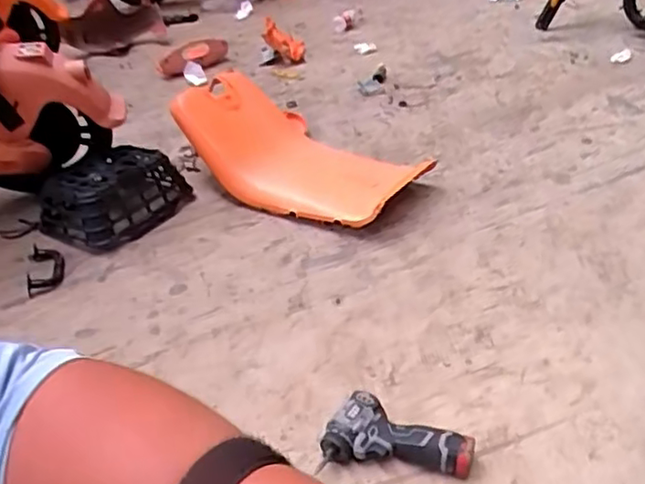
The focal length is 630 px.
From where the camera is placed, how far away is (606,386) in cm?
101.7

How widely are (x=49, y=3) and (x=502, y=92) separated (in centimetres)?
148.3

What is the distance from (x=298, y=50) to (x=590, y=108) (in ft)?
3.359

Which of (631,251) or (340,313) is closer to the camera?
(340,313)

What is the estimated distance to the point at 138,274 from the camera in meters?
1.337

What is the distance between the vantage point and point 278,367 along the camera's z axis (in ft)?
3.664

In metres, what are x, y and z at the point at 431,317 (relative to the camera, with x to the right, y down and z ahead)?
(0.205, 0.141, 1.173)

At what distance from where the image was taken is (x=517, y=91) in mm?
2071

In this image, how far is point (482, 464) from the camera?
35.44 inches

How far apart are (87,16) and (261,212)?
119.5cm

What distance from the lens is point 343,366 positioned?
1081 millimetres

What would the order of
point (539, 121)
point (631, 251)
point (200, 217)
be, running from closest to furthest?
point (631, 251) < point (200, 217) < point (539, 121)

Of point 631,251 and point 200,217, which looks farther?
point 200,217

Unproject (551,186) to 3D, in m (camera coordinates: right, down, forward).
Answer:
(0.572, -0.138, 1.565)

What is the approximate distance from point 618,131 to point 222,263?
1232 millimetres

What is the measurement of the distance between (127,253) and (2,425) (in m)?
1.168

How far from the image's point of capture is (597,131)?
1.819m

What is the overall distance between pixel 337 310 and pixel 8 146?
801 millimetres

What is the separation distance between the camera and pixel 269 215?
4.855 ft

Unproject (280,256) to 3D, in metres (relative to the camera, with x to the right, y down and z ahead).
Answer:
(-0.090, 0.031, 1.351)

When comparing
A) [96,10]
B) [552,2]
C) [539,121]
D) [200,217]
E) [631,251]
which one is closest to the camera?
[631,251]

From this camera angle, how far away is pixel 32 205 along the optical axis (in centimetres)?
150.2
